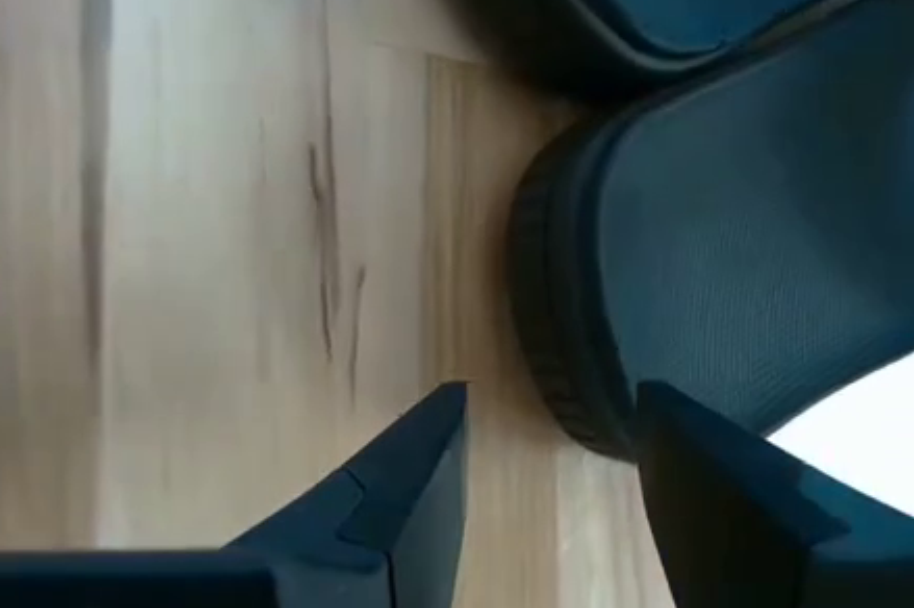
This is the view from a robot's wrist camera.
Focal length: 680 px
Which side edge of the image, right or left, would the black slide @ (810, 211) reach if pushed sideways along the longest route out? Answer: left
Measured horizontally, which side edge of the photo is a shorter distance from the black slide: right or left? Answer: right
